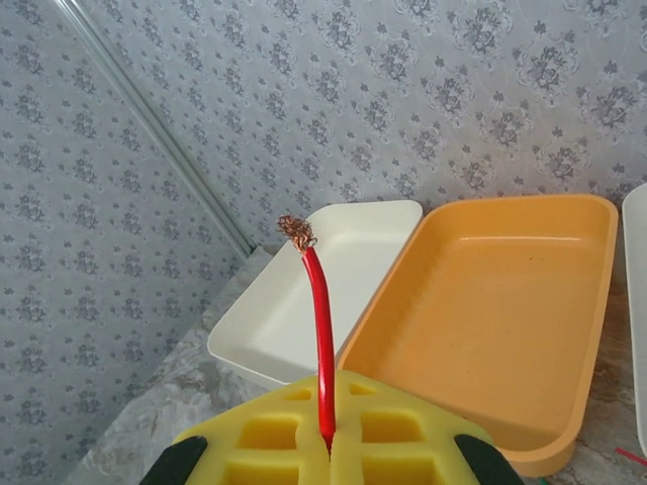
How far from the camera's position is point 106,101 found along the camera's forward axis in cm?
77.6

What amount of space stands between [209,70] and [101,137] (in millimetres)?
266

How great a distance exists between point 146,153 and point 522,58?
0.72 m

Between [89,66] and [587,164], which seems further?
[89,66]

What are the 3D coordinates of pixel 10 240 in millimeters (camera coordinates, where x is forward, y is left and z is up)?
(650, 523, 3)

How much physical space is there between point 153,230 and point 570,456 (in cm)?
79.5

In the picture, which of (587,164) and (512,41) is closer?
(512,41)

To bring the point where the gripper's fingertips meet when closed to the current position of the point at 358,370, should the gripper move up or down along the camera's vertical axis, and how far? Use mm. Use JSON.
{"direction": "down", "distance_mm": 119}

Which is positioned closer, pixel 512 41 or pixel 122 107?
pixel 512 41

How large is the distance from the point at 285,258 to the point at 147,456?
382 millimetres

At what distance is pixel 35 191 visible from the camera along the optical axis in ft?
2.23

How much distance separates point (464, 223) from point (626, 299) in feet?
0.75

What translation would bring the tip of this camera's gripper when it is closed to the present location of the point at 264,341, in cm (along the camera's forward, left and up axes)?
(58.1, 10.4, -13.2)

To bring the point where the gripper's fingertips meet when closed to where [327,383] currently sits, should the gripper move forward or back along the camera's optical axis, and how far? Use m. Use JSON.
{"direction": "back", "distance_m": 0.019}

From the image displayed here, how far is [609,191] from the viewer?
0.51 meters

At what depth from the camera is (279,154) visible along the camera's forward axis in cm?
75.3

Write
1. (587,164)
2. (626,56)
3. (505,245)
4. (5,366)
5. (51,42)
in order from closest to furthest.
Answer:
(626,56)
(587,164)
(505,245)
(5,366)
(51,42)

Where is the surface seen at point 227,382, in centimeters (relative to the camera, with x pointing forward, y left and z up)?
(64.1, 15.8, -22.7)

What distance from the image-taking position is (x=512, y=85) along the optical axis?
0.48 metres

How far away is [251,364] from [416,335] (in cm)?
27.2

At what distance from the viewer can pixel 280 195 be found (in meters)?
0.83

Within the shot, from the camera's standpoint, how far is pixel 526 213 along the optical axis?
54.4 centimetres

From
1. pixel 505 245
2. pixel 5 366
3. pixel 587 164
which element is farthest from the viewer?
pixel 5 366

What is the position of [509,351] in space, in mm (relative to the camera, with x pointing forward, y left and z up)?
(449, -211, -124)

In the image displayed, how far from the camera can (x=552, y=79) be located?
1.497 ft

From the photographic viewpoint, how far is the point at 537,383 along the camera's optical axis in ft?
1.33

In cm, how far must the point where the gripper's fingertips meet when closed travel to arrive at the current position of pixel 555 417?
38.0
